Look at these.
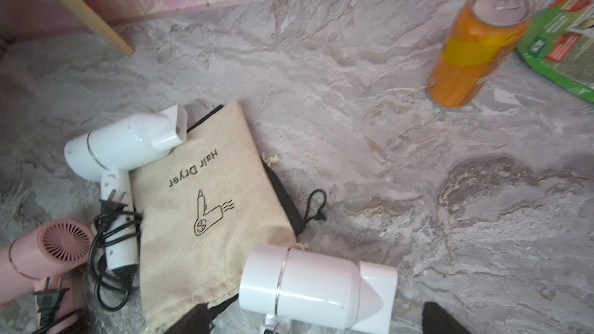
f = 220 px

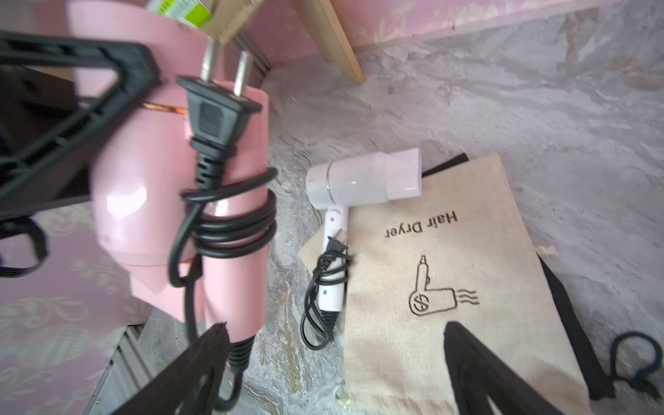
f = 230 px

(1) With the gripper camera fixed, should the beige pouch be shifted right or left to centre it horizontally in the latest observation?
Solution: left
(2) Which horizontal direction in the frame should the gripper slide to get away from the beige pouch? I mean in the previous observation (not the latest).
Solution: right
